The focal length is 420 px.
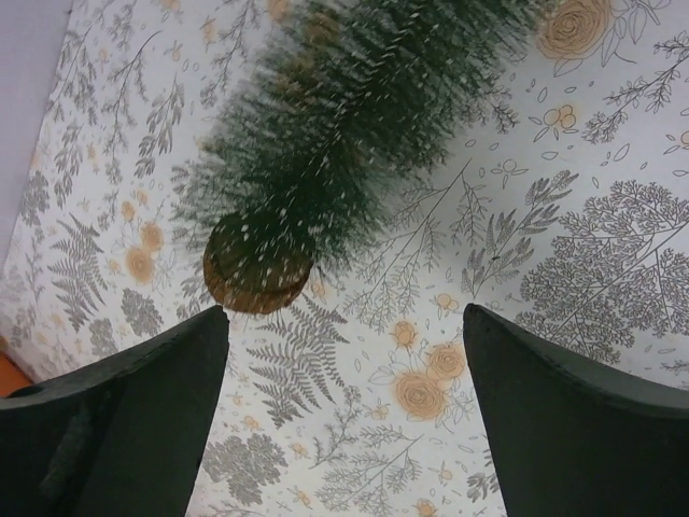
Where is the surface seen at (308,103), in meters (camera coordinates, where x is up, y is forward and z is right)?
(0.120, 0.317, -0.030)

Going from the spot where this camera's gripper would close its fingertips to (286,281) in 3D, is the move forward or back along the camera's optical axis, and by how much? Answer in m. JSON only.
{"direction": "forward", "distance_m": 0.156}

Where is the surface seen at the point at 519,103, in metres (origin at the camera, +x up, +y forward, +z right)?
(0.099, 0.260, 0.106)

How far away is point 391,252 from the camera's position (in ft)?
1.062

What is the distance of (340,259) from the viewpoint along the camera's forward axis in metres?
0.343

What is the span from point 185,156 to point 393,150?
0.196 meters

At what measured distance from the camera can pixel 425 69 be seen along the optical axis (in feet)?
0.908

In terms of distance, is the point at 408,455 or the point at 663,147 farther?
the point at 408,455

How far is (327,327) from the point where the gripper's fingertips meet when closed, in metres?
0.222

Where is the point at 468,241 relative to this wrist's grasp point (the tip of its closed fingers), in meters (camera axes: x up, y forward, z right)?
(0.034, 0.148, 0.086)

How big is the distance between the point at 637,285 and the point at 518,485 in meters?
0.215

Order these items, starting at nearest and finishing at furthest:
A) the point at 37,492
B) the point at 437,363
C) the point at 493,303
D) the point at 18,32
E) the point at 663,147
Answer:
the point at 37,492 → the point at 663,147 → the point at 493,303 → the point at 437,363 → the point at 18,32

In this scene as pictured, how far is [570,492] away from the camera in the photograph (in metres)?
0.079

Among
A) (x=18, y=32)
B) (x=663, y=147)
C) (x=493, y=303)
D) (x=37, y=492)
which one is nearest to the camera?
(x=37, y=492)

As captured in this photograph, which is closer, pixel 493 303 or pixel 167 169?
pixel 493 303

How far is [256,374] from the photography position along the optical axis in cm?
41.9

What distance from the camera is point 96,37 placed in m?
0.382

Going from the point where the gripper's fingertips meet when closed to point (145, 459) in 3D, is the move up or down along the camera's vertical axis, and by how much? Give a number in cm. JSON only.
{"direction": "down", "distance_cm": 2.2}

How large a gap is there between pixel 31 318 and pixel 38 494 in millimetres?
629

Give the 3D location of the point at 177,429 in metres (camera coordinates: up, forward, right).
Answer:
(-0.041, 0.104, -0.043)

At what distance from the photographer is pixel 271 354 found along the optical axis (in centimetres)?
40.3

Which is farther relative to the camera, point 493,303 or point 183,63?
point 183,63

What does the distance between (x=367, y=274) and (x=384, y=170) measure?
0.082m

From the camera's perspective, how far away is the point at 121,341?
49.5 cm

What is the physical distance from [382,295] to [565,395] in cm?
25.8

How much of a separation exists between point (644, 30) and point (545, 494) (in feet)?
0.830

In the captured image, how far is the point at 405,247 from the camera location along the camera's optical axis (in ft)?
1.043
